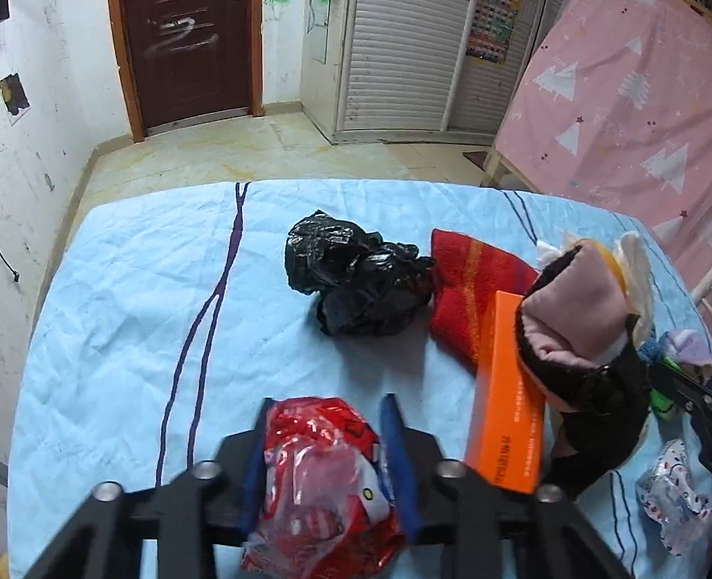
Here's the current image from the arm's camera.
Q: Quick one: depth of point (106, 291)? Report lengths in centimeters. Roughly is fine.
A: That's 14 cm.
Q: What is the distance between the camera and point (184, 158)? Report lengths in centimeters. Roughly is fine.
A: About 161 cm.
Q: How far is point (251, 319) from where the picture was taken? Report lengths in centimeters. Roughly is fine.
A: About 15 cm.
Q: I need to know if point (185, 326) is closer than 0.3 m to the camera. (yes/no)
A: Yes.
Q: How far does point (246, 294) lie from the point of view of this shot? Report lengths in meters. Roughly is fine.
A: Around 0.16 m.
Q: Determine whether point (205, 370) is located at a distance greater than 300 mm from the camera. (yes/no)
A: No.
